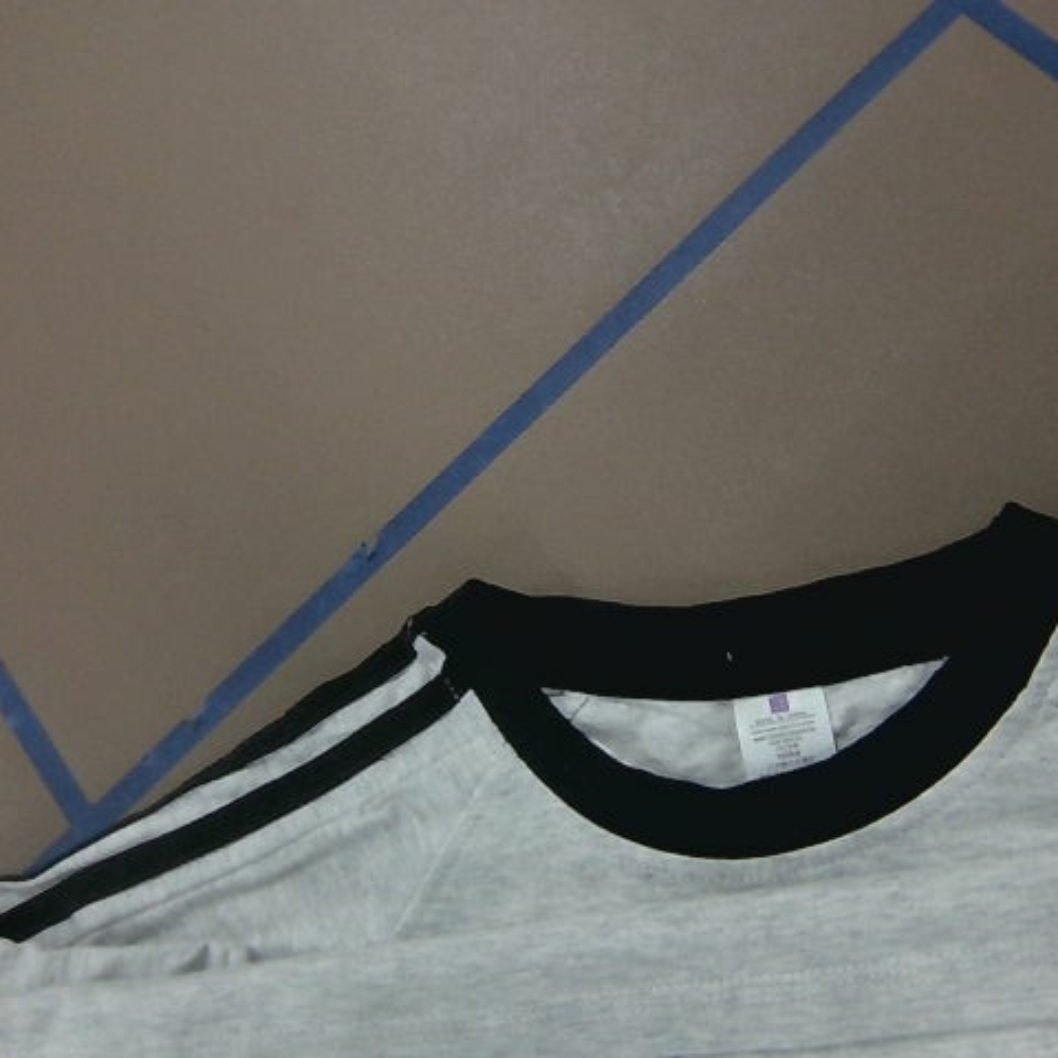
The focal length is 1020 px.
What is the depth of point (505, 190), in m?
0.351
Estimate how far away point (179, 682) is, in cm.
33.9
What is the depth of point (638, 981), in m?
0.278
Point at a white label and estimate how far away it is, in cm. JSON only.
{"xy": [785, 732], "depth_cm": 28.9}
